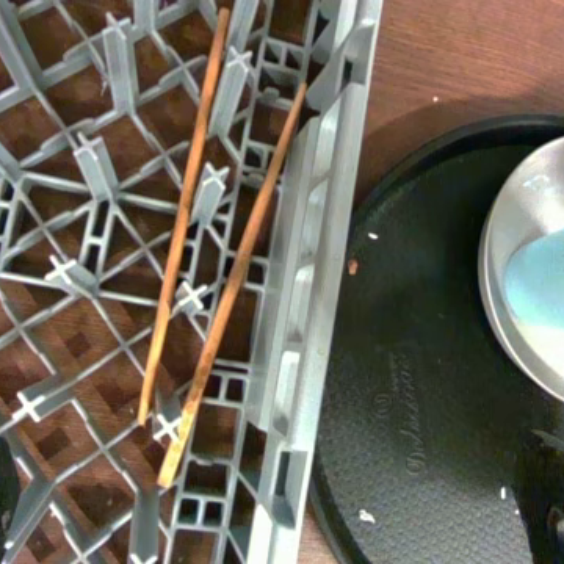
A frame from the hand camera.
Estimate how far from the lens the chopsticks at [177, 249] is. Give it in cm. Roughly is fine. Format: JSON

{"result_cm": 27}

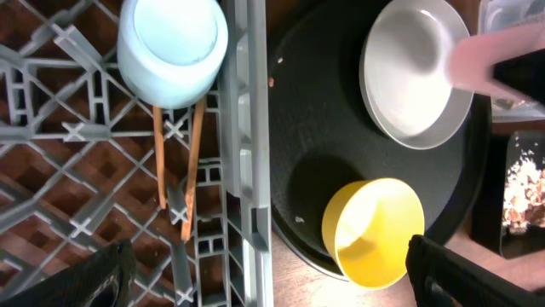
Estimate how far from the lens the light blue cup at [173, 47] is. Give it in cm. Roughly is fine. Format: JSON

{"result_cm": 15}

